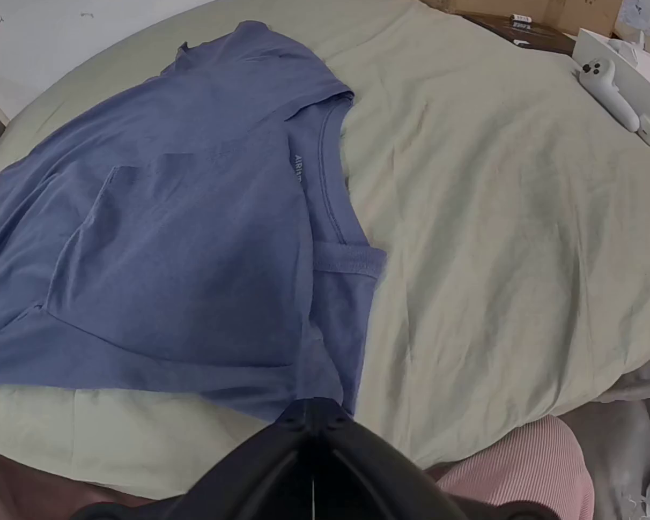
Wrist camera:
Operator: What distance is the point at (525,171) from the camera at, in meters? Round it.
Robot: 0.21
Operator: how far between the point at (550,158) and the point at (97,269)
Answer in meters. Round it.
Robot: 0.38
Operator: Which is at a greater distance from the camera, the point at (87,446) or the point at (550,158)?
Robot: point at (550,158)
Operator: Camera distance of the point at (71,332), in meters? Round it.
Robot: 0.16
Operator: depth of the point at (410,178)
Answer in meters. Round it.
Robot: 0.21
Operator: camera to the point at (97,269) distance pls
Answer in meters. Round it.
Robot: 0.18
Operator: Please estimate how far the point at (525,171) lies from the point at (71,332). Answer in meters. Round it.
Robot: 0.36
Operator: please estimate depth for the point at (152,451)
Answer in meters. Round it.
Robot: 0.14
